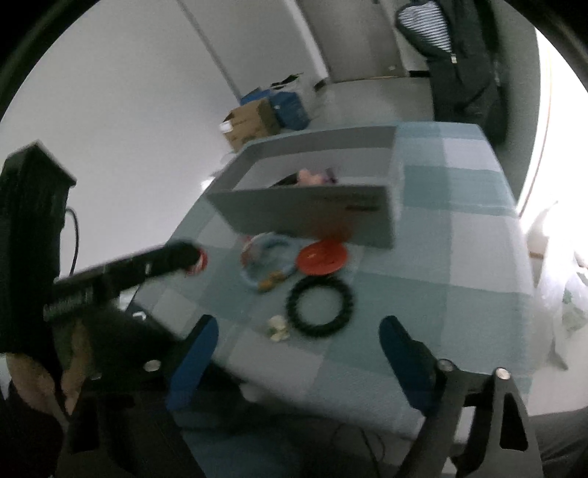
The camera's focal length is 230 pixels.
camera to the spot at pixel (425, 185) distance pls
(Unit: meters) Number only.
0.197
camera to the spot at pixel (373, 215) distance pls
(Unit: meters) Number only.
0.150
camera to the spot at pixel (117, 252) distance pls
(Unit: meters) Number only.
0.776
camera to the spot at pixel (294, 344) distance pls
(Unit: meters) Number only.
0.155
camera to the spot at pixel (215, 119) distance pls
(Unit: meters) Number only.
1.061
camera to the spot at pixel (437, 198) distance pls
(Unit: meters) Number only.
0.182
